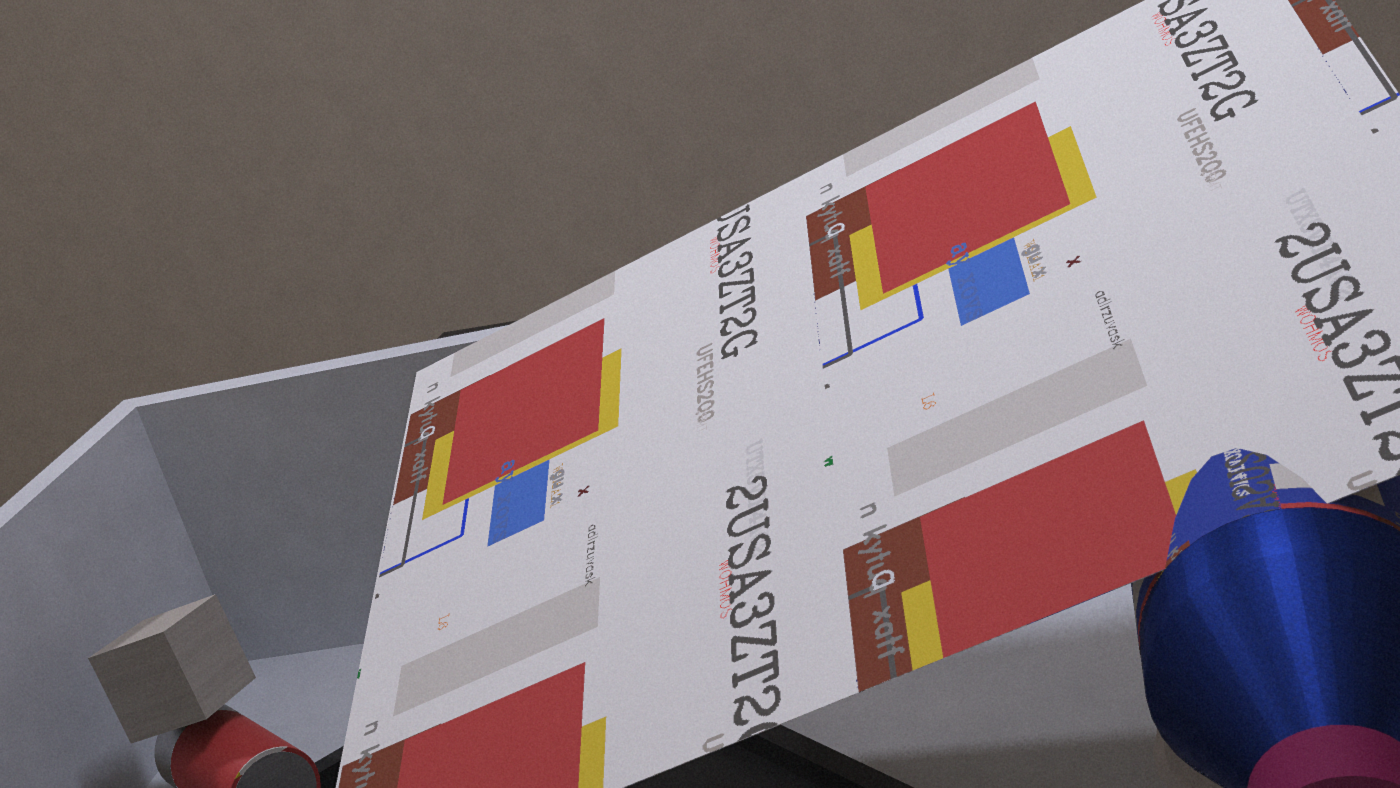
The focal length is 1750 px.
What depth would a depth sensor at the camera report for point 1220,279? approximately 39.5cm
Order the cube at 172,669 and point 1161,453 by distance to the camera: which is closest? point 1161,453
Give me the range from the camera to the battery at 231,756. approximately 57.3cm
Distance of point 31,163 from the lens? approximately 337.5cm
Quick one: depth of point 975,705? approximately 55.3cm
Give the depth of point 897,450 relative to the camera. approximately 41.4cm
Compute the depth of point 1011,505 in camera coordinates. approximately 38.0cm
